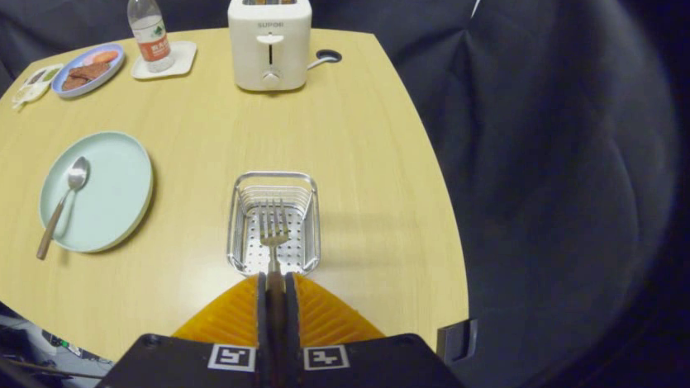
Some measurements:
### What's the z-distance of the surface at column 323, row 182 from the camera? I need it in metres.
Close to 0.352 m.

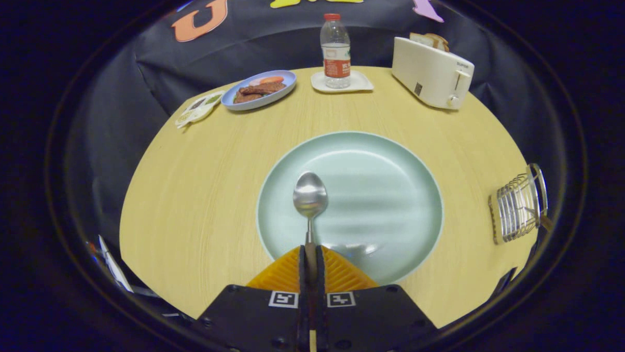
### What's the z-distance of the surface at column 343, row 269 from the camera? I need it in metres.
Close to 0.101 m.

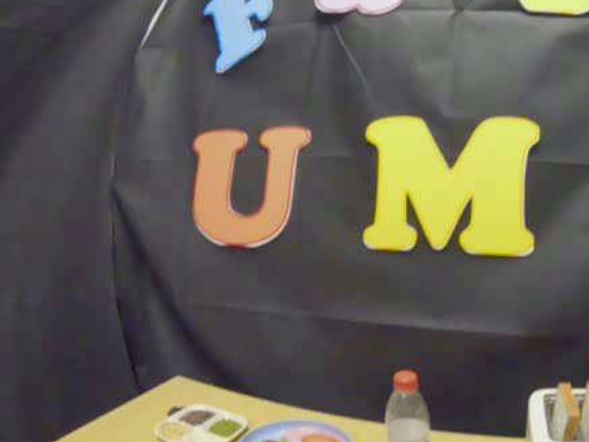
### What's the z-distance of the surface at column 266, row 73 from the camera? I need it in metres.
Close to 1.065 m.

